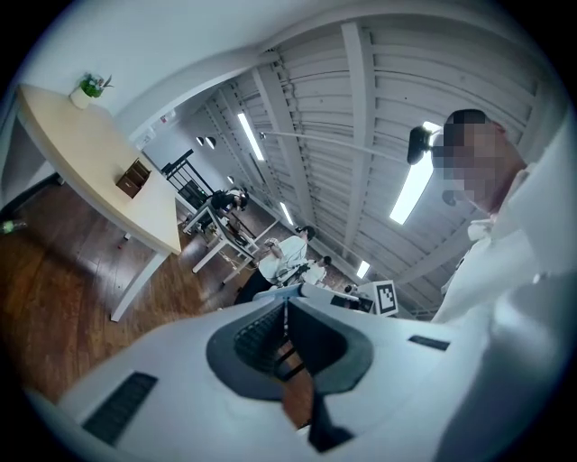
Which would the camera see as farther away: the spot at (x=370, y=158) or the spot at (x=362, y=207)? the spot at (x=362, y=207)
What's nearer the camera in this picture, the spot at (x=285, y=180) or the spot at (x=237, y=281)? the spot at (x=237, y=281)
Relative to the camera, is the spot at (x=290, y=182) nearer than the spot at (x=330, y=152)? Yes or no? no
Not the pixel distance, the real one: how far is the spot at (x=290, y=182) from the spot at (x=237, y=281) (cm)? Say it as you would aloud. three hundred twelve centimetres
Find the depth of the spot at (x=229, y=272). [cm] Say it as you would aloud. two hundred seventy-seven centimetres
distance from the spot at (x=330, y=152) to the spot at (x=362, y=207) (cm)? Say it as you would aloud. one hundred twenty-two centimetres
